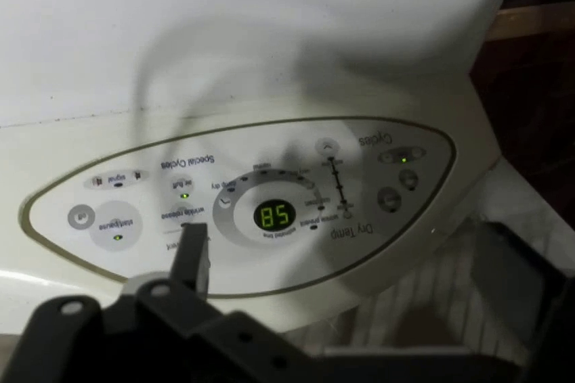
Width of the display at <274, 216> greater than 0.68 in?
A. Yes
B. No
A. Yes
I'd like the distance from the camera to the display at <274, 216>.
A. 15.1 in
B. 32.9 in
A. 15.1 in
